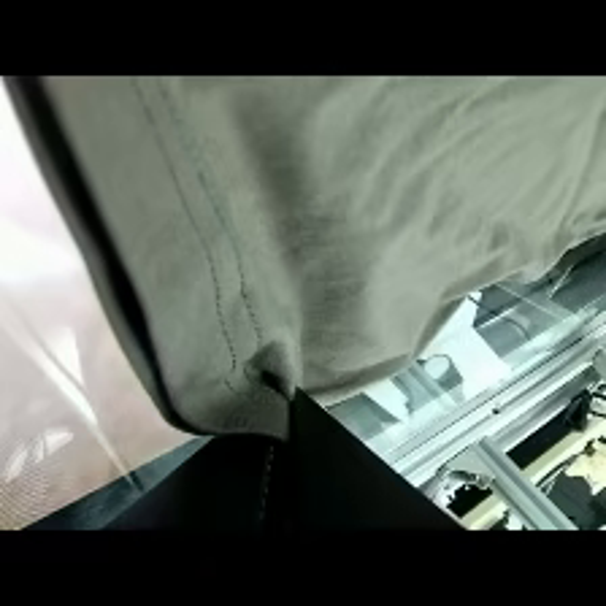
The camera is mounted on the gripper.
the spot at pixel (528, 401) distance from viewpoint ... 544mm
distance camera to the spot at pixel (523, 307) ... 439mm
camera depth of the spot at pixel (469, 445) ... 496mm
the spot at pixel (528, 401)–the spot at pixel (469, 482) distance ... 99mm
depth order the spot at pixel (528, 371) vs the spot at pixel (518, 331) - farther ... the spot at pixel (528, 371)
